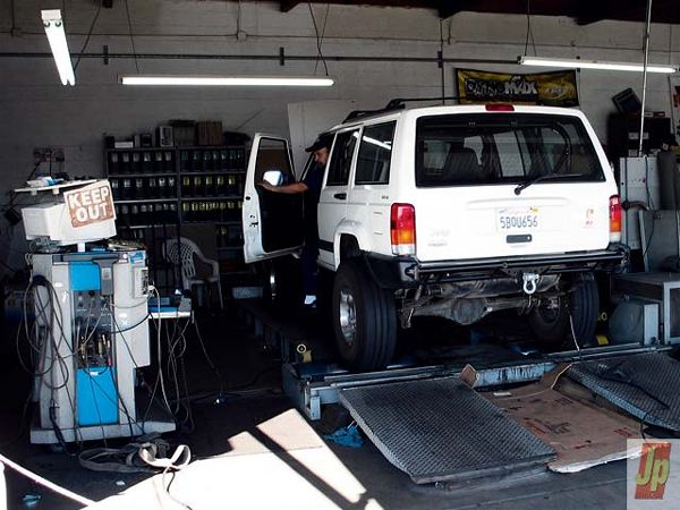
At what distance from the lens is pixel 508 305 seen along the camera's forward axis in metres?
5.91

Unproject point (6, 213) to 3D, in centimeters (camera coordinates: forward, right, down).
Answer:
(1122, -500, -62)

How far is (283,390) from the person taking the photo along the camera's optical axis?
6.40 meters

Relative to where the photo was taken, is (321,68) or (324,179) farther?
(321,68)

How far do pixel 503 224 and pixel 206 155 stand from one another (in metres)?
7.40

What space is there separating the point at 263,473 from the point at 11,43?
361 inches

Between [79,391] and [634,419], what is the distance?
12.3 feet

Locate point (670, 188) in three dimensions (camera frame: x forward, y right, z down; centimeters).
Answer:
(834, 368, -74)

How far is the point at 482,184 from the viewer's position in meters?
5.22

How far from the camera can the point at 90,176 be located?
11703mm

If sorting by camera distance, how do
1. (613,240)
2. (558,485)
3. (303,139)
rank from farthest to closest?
1. (303,139)
2. (613,240)
3. (558,485)

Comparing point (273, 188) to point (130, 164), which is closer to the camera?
point (273, 188)

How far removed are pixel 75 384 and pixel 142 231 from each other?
6520 mm

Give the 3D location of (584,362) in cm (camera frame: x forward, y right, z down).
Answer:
(587, 191, 84)

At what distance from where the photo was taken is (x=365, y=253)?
5.61m

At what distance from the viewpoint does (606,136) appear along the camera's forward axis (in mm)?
14477

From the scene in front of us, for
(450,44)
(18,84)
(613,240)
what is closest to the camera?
(613,240)

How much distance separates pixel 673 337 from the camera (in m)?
6.64

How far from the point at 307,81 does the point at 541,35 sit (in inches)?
237

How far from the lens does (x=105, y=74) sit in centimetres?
1175

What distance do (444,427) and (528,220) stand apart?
1.57m

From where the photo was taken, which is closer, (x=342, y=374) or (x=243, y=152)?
(x=342, y=374)

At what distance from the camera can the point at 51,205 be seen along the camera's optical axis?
4.96 meters
